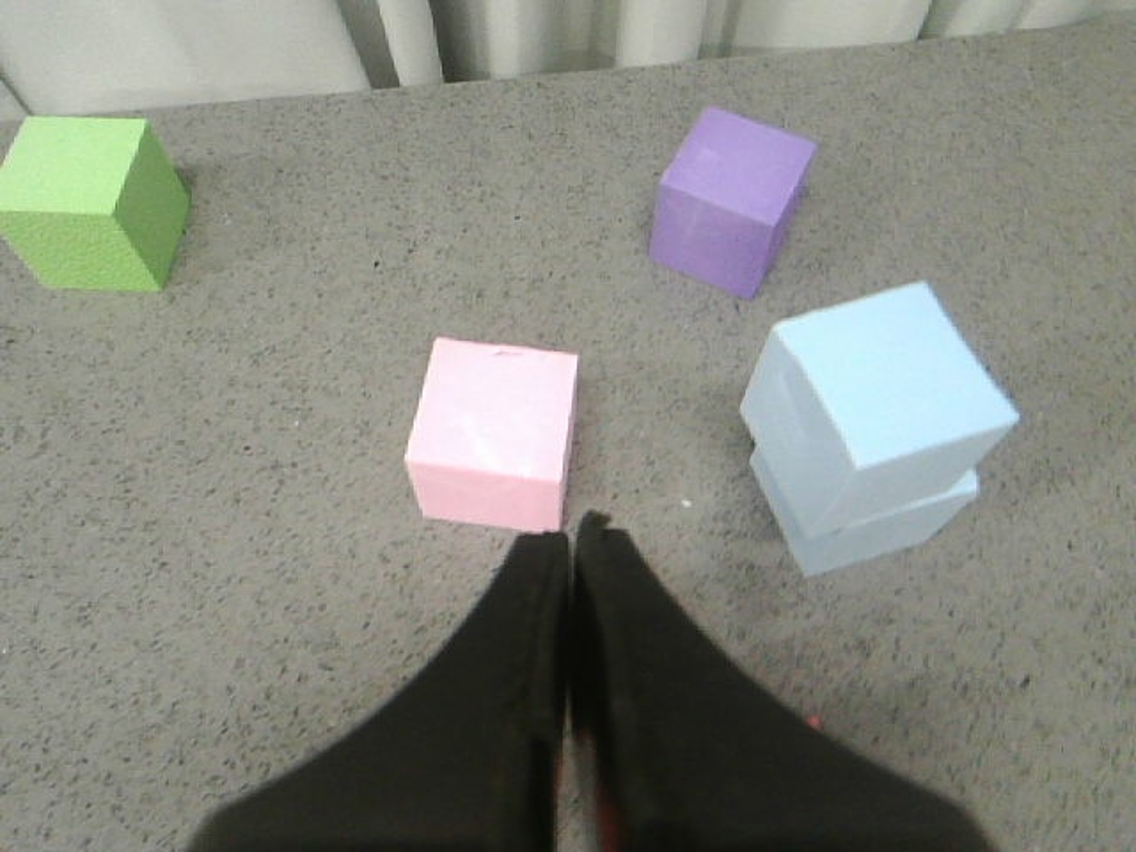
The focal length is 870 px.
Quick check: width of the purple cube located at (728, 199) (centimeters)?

6.3 cm

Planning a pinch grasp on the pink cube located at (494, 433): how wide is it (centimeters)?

6.3 cm

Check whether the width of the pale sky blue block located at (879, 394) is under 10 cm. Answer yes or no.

yes

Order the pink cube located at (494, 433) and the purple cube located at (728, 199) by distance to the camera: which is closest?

the pink cube

